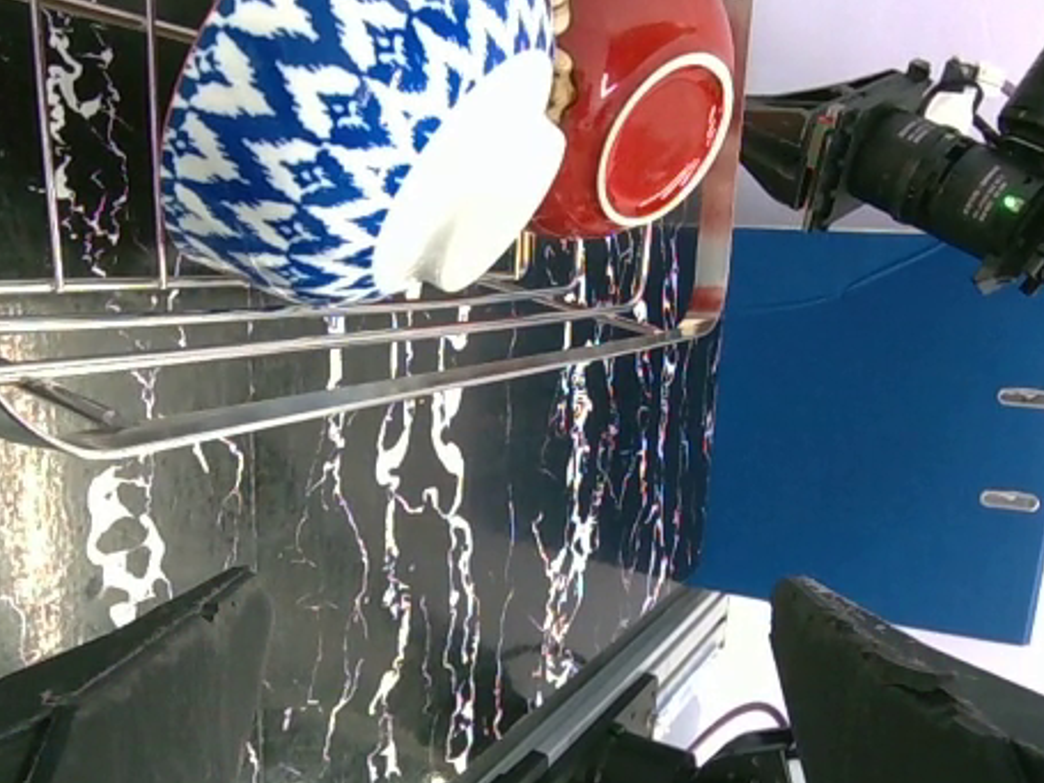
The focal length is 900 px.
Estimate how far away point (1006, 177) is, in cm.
47.9
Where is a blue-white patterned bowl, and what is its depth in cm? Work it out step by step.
Pixel: (361, 148)
Edges: (170, 111), (542, 111)
Span in pixels = 542 - 170 = 372 px
Actual span ~ 8.3 cm
Depth = focal length * actual span / span in pixels = 900 * 8.3 / 372 = 20.1 cm
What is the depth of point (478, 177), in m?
0.205
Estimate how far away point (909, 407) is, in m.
0.695
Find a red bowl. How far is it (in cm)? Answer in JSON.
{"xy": [648, 37], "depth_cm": 26.2}
